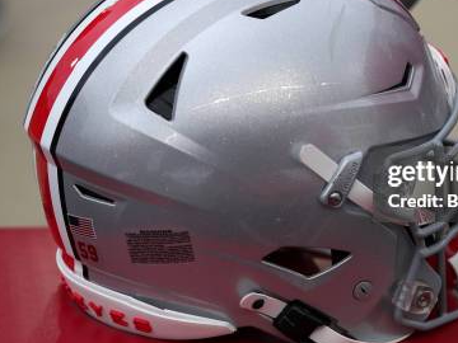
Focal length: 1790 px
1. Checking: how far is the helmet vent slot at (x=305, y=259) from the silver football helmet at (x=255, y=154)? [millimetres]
162
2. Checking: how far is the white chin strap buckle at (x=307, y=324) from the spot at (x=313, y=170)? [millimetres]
111
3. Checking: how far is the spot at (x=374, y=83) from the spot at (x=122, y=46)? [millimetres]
162
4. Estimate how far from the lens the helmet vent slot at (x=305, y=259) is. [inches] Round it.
49
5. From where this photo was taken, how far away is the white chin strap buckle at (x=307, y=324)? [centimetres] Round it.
116
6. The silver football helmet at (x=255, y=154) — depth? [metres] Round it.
1.11
